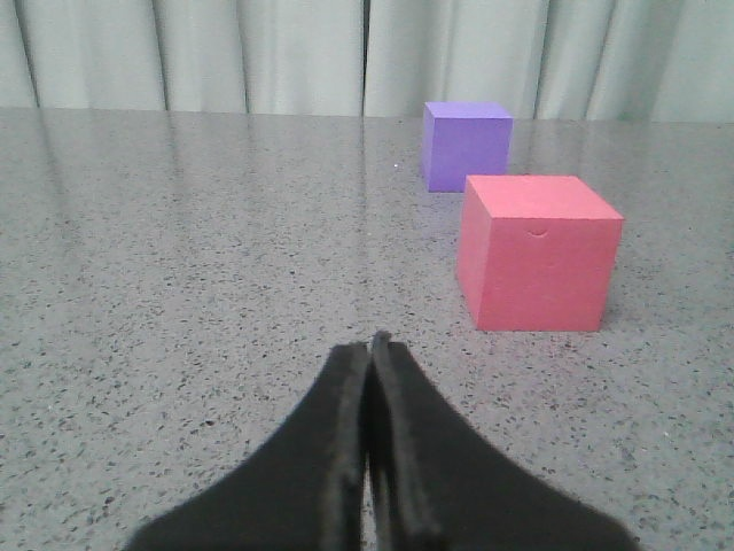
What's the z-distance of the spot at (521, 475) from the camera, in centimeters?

Approx. 7.1 cm.

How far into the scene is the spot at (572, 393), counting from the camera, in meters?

Approx. 0.235 m.

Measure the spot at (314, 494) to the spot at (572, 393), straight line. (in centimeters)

Approx. 19.5 cm.

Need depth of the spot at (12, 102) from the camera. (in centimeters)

Approx. 68.3 cm.

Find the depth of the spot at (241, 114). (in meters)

Approx. 0.692 m.

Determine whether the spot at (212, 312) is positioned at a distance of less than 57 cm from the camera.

Yep.

